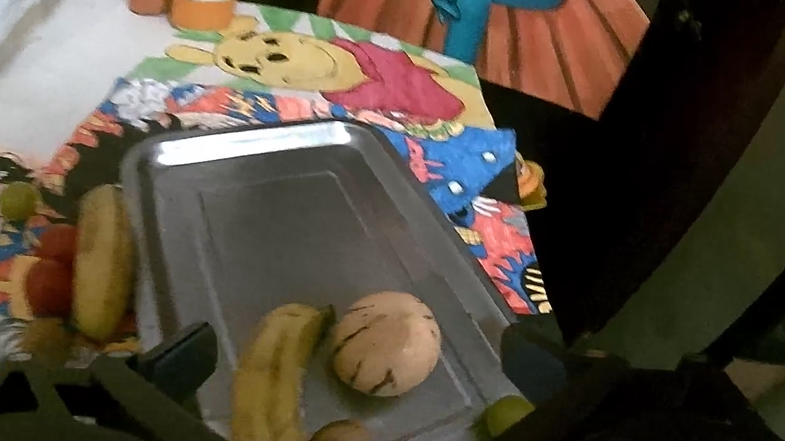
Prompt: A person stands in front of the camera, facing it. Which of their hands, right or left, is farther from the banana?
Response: Left

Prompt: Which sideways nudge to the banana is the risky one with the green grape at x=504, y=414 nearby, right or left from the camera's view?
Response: Right

